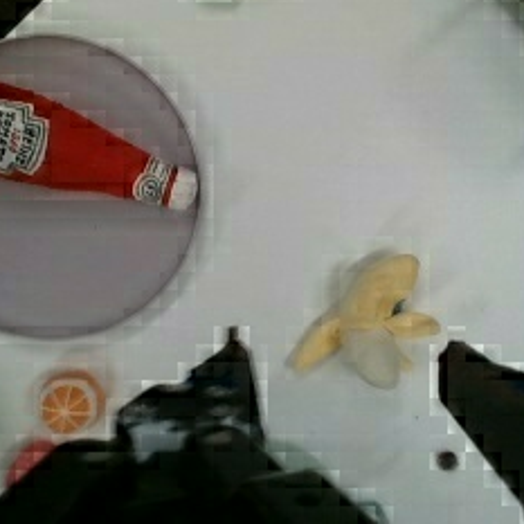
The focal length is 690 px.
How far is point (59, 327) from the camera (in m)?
0.588
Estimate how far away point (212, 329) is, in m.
0.592
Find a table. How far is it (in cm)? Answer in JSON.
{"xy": [356, 129], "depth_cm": 59.5}
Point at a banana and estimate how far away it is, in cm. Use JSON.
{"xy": [369, 315], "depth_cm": 58.9}
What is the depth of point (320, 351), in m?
0.591
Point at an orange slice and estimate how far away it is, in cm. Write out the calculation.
Location: (70, 401)
Opposite edges: (41, 402), (102, 402)
Span in pixels = 102 - 41 = 61 px
Real span ≈ 5.1 cm
Distance from the camera = focal length · real span / span in pixels = 690 · 5.1 / 61 = 57.7 cm
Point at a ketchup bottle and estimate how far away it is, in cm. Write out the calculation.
Location: (48, 154)
Opposite edges: (49, 188), (69, 110)
Span in pixels = √((69 - 49)² + (188 - 110)²) = 81 px
Real span ≈ 6.4 cm
Distance from the camera = focal length · real span / span in pixels = 690 · 6.4 / 81 = 54.5 cm
